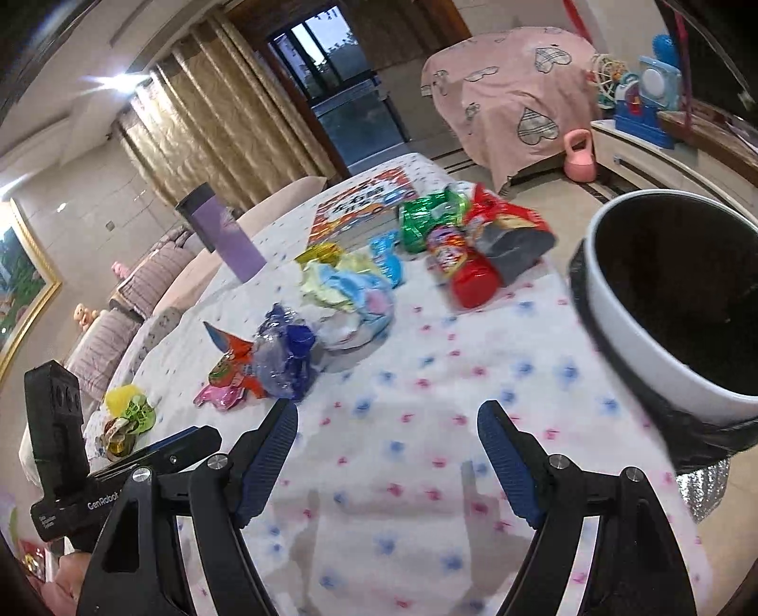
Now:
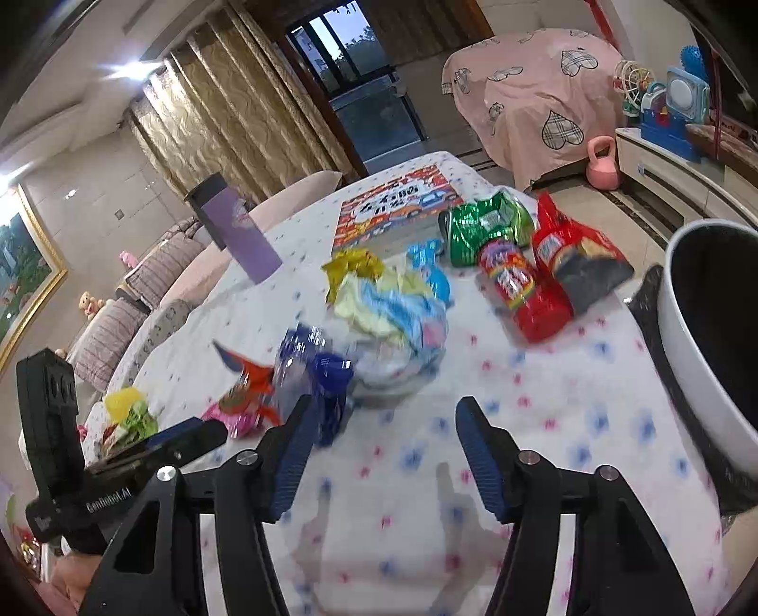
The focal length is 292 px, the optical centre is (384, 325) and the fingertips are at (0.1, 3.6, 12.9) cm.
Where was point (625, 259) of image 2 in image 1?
[549, 230]
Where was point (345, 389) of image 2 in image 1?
[309, 353]
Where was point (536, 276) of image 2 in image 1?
[471, 252]
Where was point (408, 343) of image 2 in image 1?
[357, 310]
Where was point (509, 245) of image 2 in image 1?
[452, 229]
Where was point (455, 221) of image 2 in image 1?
[406, 212]
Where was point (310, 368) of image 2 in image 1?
[282, 338]
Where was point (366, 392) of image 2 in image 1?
[330, 358]
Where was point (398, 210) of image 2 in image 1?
[364, 208]
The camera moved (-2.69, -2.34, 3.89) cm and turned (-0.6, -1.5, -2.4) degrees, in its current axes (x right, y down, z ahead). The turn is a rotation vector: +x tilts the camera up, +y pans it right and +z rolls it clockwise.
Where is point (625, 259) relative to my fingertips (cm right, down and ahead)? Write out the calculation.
In image 1: (549, 230)
Lens distortion: too large to triangulate
Depth by eye ≈ 13.0 cm
Right of the camera ≈ 14.8 cm
Down from the camera ≈ -4.0 cm
From the fingertips = (right, down, depth) − fingertips = (14.8, -4.0, 13.0) − (0.1, 3.6, 12.9) = (14.7, -7.6, 0.1) cm
Would closing now pinch that exact spot? no
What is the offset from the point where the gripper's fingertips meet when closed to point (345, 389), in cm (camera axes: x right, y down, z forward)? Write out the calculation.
In image 1: (309, 353)
Lens distortion: small
With the camera's turn undone = (309, 353) rotated by (0.6, 1.5, 2.4) degrees = (316, 347)
Parallax in y = 347 − 389 = -42 px
Pixels from centre = 347 − 325 = 22 px
Depth = (focal length × move down − pixels from centre × move ahead) / parallax = (292 × (-2.34) − 22 × 3.89) / (-42) = (-683.28 − 85.58) / (-42) = -768.86 / (-42) = 18.3 cm
Right of the camera = (x − centre x) × depth / focal length = (345 − 384) × 18.3 / 292 = -2.4 cm
Down from the camera = (y − centre y) × depth / focal length = (389 − 325) × 18.3 / 292 = 4.0 cm
From the fingertips = (right, down, depth) − fingertips = (-2.4, 4.0, 18.3) − (0.1, 3.6, 12.9) = (-2.5, 0.4, 5.4) cm
Would closing now pinch that exact spot? no
